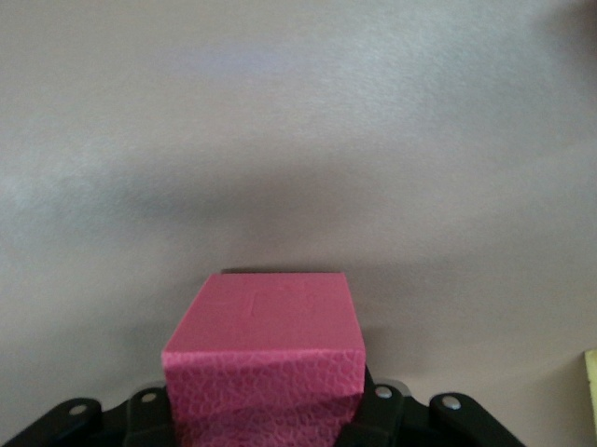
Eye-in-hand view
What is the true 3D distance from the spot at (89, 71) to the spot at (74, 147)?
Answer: 3.2 cm.
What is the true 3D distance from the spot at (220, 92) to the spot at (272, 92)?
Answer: 2.1 cm.
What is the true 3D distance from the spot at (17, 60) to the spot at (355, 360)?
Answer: 17.3 cm.
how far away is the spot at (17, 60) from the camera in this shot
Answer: 14.5 cm.
